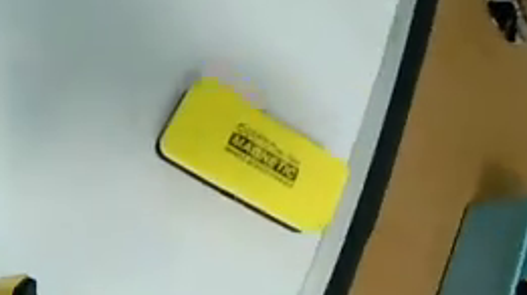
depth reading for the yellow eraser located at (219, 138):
228 mm
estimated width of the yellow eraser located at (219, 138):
51 mm
